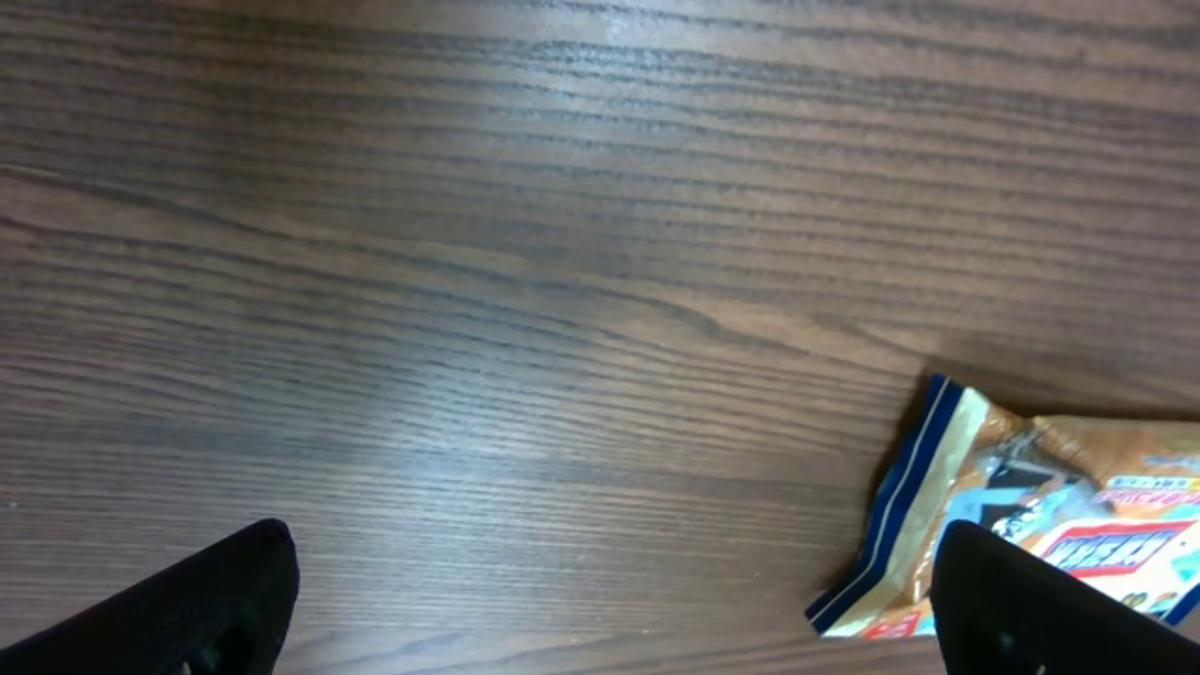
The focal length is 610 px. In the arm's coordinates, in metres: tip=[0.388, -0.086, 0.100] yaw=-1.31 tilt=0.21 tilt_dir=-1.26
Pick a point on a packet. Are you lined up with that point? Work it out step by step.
Packet: at (1077, 484)
Where the gripper would land: (528, 299)
Error right in the image: about 0.218 m
Error up in the image: about -0.086 m
Image right, in the arm's axes = (cos(yaw), sin(yaw)) = (cos(-1.31), sin(-1.31)) = (0.258, -0.966)
Image up, in the arm's axes = (-sin(yaw), cos(yaw)) = (0.966, 0.258)
Move = error right * image right + error up * image up = 0.218 * (0.258, -0.966) + (-0.086) * (0.966, 0.258) = (-0.027, -0.233) m
Goal = tip + move = (0.388, -0.086) + (-0.027, -0.233) = (0.361, -0.319) m
Distance to move = sqrt((-0.027)^2 + (-0.233)^2) = 0.235 m
Lined up (within 0.02 m)? 0.235 >= 0.02, so no
